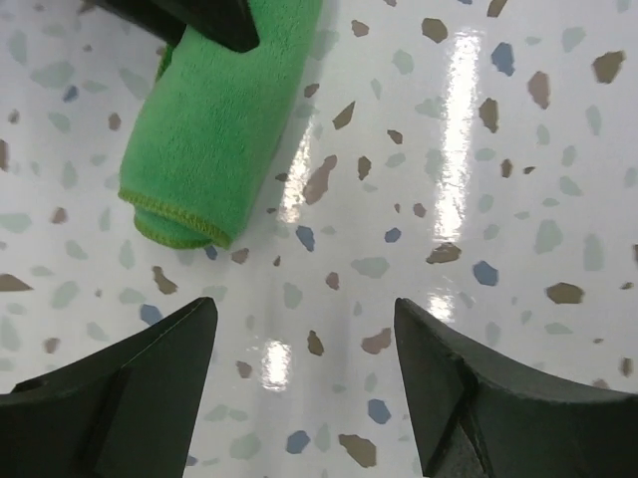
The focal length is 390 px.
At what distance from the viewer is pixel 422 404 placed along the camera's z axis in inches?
4.35

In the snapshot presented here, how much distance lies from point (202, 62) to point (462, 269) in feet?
0.553

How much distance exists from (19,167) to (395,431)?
0.896 ft

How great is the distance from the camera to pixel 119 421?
7.7cm

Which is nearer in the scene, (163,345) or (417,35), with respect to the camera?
(163,345)

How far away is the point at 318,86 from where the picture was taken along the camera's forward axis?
0.221 m

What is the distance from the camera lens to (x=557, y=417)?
0.158 ft

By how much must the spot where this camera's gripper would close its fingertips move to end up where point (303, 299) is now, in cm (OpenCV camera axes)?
(-0.4, 0.9, 7.6)

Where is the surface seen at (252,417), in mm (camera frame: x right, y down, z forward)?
(-43, 104, 228)

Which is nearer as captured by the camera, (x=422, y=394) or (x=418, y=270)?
(x=422, y=394)

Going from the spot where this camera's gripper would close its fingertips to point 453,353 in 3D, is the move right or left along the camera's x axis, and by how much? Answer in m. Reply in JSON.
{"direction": "right", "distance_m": 0.039}

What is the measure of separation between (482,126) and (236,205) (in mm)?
143

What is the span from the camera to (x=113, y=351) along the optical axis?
92 mm

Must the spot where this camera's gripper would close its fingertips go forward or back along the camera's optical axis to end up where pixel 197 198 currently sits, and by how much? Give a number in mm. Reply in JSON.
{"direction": "forward", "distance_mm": 22}

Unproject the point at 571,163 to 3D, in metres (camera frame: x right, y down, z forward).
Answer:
(0.137, -0.044, 0.215)

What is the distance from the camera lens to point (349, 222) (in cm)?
22.2

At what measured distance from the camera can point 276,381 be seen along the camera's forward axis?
226 mm

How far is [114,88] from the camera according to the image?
22.8 centimetres

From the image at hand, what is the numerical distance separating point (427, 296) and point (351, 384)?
6.7cm

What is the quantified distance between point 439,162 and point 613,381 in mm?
158

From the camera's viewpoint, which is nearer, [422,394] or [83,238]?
[422,394]

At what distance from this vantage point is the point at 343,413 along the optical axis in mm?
225

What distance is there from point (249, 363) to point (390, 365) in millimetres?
82

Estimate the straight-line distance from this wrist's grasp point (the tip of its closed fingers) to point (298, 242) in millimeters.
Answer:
80

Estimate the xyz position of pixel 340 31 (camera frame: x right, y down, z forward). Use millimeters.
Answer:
(9, -120, 220)
